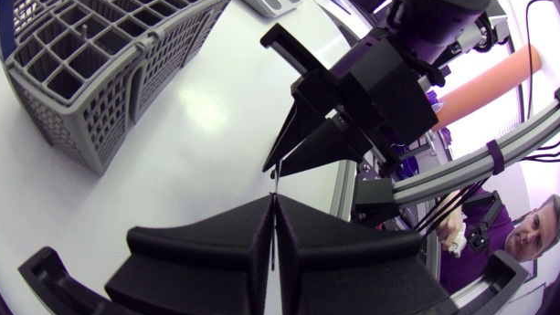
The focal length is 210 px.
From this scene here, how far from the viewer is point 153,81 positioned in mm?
144

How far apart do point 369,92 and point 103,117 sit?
0.152 meters

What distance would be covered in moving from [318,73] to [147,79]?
0.131 meters

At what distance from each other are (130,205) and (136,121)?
0.080 meters

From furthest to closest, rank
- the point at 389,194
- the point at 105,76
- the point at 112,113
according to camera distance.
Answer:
the point at 389,194
the point at 112,113
the point at 105,76

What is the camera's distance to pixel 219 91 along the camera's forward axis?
247 mm

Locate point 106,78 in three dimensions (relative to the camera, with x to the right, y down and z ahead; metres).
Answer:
(-0.075, -0.033, 0.061)

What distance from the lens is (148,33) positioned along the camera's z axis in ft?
0.253

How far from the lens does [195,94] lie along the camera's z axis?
22.3 cm

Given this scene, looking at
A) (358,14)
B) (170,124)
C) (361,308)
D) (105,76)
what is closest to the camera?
(361,308)

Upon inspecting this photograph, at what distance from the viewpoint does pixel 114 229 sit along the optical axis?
0.126 metres

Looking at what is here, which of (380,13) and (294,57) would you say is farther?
(380,13)

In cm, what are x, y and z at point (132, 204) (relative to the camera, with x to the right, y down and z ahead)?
(-12.9, 4.4, 14.4)

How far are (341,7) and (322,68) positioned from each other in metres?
1.511

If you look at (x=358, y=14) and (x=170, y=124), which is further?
(x=358, y=14)

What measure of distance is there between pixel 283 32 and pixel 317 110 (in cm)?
6.2

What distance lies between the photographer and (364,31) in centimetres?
134.7

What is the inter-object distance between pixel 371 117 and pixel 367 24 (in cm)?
218.7

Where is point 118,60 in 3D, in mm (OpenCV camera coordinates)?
(-73, -43, 65)

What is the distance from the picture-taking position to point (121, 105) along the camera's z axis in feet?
0.343

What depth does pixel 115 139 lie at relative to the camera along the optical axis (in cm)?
12.8

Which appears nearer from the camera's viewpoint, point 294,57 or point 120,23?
point 120,23

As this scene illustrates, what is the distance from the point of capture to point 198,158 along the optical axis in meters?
0.202
